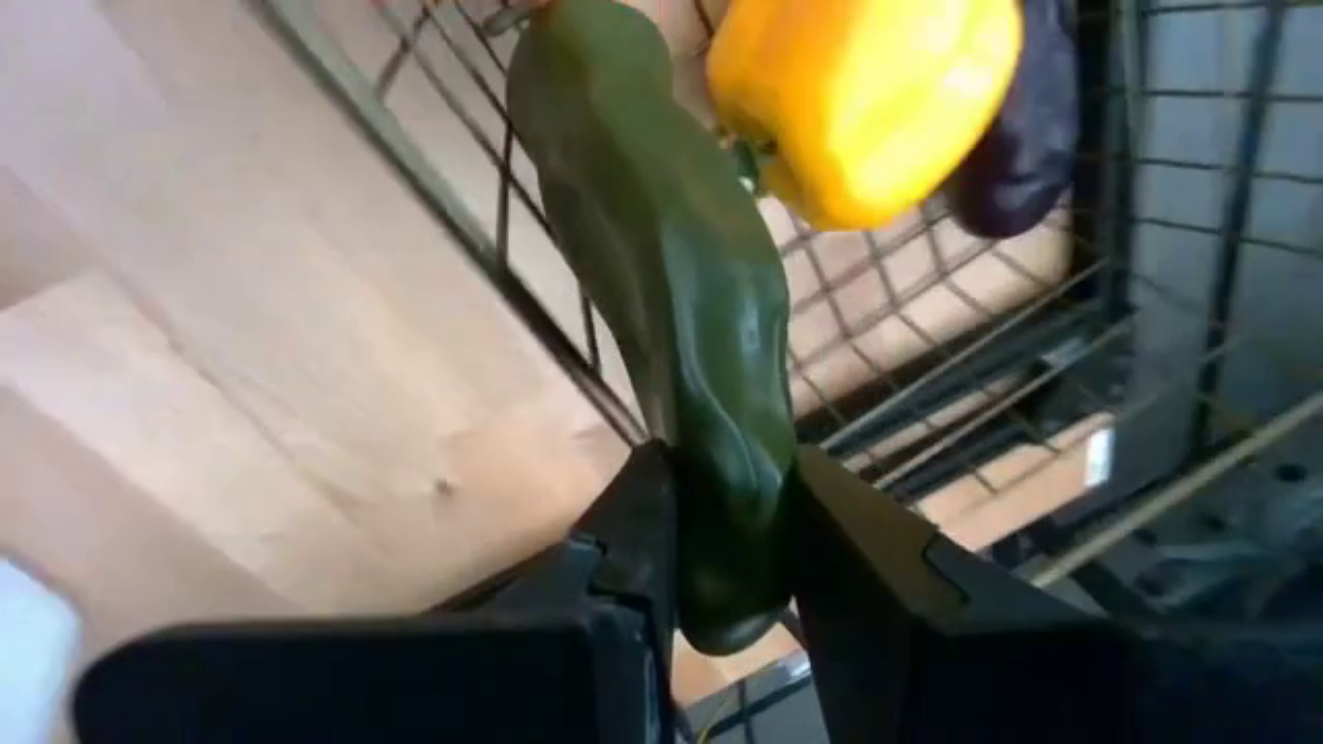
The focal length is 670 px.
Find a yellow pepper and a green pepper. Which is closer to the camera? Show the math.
Yellow pepper: pixel (856, 83), depth ≈ 17.0 cm
Green pepper: pixel (664, 238), depth ≈ 10.1 cm
Comparison: 10.1 < 17.0
Answer: green pepper
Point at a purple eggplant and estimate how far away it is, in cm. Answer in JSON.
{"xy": [1003, 189], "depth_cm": 23.7}
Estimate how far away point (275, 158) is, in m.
0.198
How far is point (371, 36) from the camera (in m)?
0.190
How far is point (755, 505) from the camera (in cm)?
9.3
